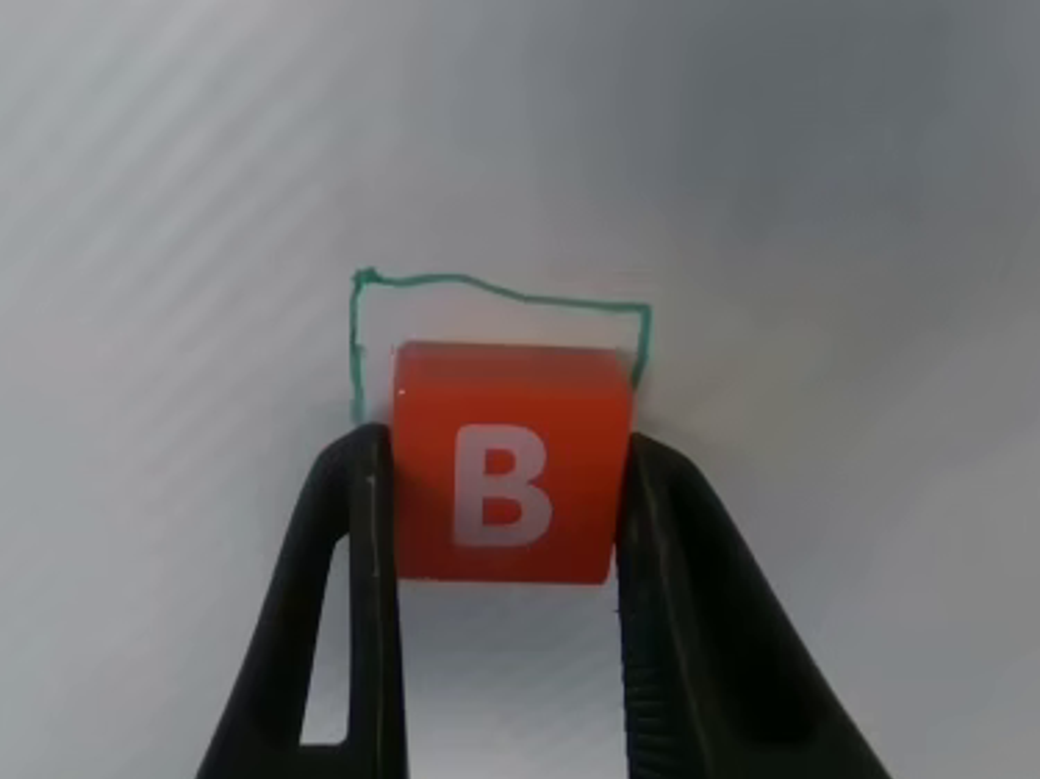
For the block at pixel [514, 414], is its width over 70 millimetres? -> no
From where this photo was taken, how far away is the block at pixel [514, 414] in millimeters? Just the number. -> 110
